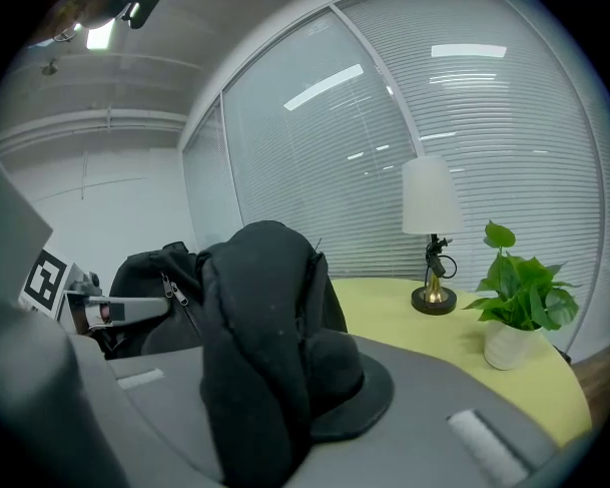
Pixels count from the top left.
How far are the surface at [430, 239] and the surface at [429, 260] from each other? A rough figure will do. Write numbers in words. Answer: Twenty-five centimetres.
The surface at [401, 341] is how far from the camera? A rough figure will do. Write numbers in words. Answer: Twenty-seven centimetres.
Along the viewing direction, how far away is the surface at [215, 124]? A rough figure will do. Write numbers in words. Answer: One hundred six centimetres.
